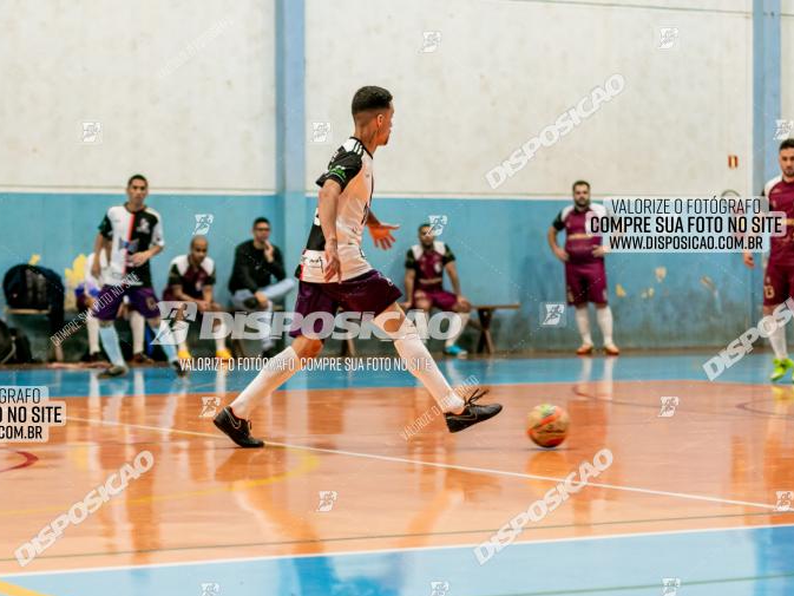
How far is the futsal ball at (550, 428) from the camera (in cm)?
1049.2
